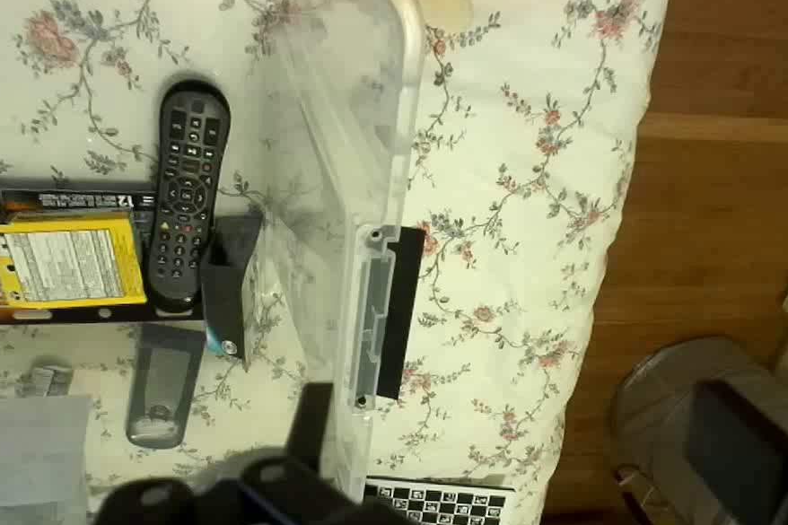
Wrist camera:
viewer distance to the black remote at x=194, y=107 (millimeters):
504
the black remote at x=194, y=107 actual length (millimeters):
200
